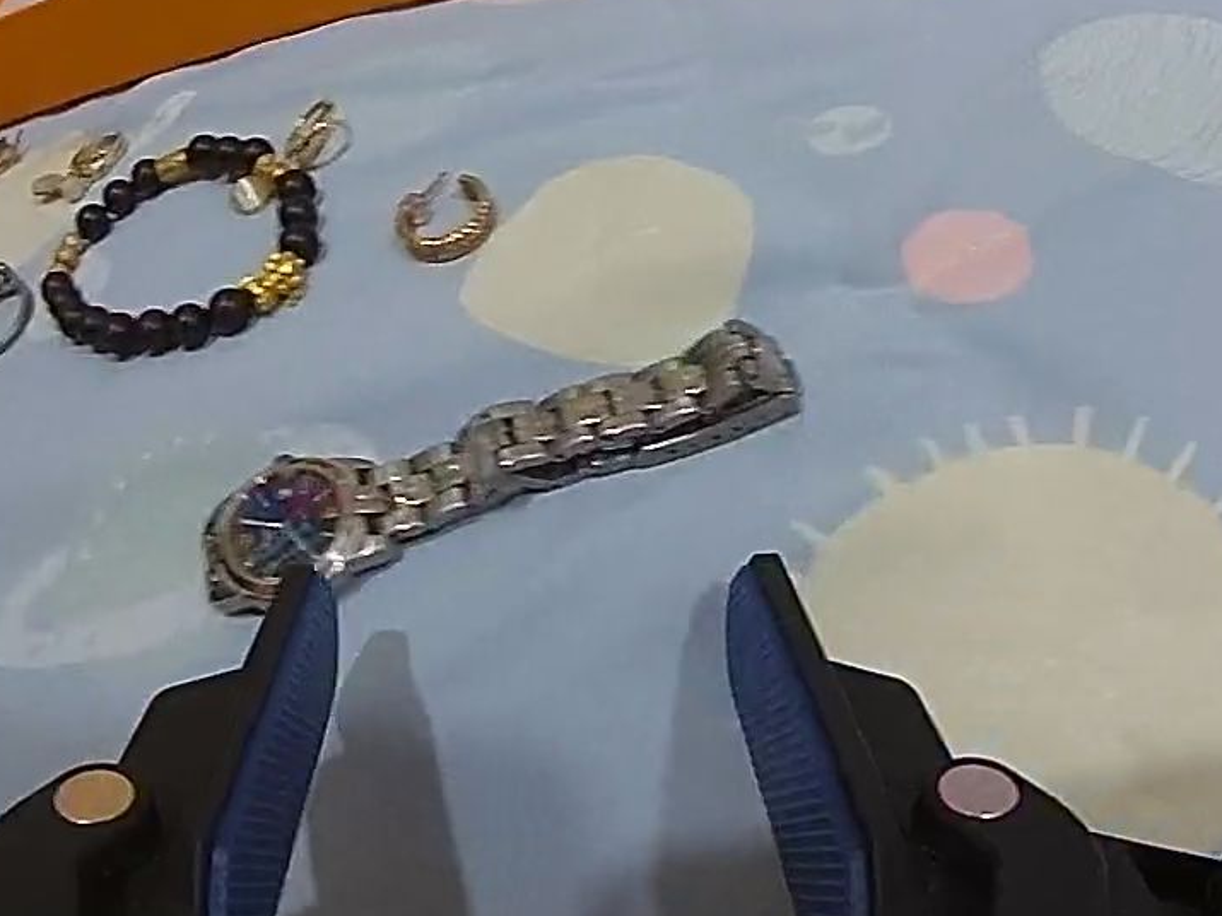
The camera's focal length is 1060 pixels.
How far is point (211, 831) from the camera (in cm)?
7.3
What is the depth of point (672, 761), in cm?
11.7
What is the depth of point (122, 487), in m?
0.171
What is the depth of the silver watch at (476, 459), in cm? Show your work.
Real span ≈ 9.0 cm
Edges: (206, 558), (779, 349)
Span in the image = √((779 − 206)² + (558 − 349)²) = 610 px
Depth = focal length × real span / span in the image = 1060 × 9.0 / 610 = 15.6 cm
